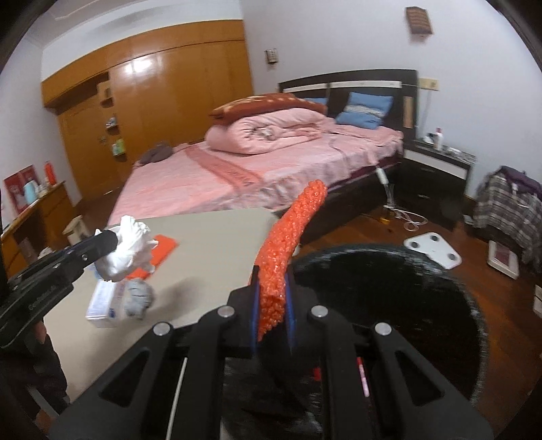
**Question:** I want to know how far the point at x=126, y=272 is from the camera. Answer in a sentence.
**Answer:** The camera sees the point at x=126, y=272 at a depth of 13.8 centimetres.

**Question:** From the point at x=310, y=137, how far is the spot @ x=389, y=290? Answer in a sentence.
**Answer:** The spot @ x=389, y=290 lies at a distance from the point at x=310, y=137 of about 118.9 centimetres.

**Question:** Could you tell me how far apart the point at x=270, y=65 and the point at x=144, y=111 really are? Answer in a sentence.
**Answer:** From the point at x=270, y=65 to the point at x=144, y=111 it is 198.9 centimetres.

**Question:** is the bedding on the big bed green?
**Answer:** no, it's pink

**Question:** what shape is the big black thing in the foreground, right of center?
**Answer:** It's round, like an open tub or bin.

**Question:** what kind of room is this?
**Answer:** It's a bedroom with a large bed against the wall.

